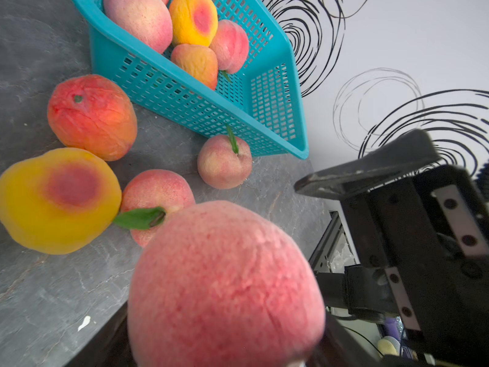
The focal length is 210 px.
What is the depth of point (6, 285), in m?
0.156
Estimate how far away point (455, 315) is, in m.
0.120
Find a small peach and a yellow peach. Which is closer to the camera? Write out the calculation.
Small peach: pixel (225, 162), depth ≈ 26.7 cm
Yellow peach: pixel (54, 200), depth ≈ 13.3 cm
Comparison: 13.3 < 26.7
Closer to the camera: yellow peach
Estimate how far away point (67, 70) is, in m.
0.222
